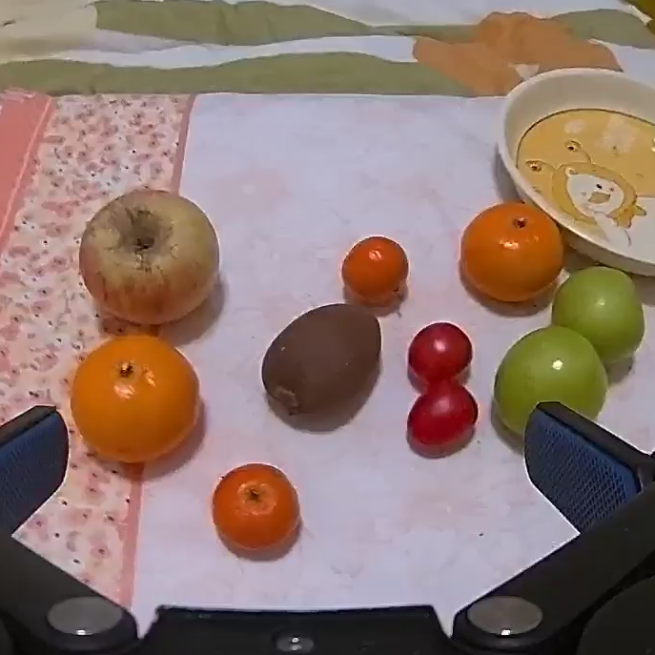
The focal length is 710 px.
Operator: How wide do my fingers need to spread to hold the kiwi?
Robot: Approx. 6.4 cm
Operator: Estimate how far from the lens the green apple near x=554, y=364 is.
Robot: Approx. 31.7 cm
